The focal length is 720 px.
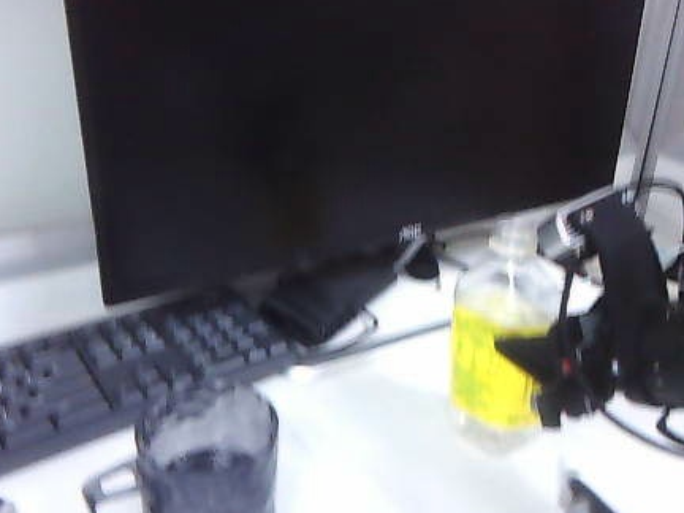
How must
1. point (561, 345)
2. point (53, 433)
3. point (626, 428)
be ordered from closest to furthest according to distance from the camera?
point (561, 345)
point (53, 433)
point (626, 428)

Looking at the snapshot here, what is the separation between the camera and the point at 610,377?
0.416 m

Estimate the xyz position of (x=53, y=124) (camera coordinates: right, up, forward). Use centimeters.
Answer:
(-22.6, 10.4, 56.4)

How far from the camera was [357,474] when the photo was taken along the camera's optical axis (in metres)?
0.500

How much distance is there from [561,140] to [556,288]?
0.881 feet

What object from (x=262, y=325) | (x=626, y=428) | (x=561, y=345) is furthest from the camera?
(x=262, y=325)

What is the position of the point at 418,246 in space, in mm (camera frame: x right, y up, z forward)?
(82, 11, 765)

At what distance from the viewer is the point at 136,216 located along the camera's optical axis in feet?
1.676

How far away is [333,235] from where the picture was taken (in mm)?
607

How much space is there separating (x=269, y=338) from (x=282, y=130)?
0.173 m

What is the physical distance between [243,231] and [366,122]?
13.2cm

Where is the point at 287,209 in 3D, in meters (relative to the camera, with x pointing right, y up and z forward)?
(-0.044, 0.037, 0.573)

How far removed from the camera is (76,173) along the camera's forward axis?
0.586 meters

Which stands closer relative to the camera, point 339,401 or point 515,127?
point 339,401

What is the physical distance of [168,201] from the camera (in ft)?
1.700

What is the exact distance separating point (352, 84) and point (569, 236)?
22.7 cm

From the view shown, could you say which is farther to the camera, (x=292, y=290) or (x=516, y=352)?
(x=292, y=290)

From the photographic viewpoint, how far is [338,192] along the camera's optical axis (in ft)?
1.937

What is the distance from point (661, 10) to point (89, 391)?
777mm

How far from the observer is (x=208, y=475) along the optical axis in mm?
363

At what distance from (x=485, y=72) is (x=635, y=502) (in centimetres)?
35.7

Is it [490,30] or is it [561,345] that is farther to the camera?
[490,30]

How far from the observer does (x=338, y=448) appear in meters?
0.523
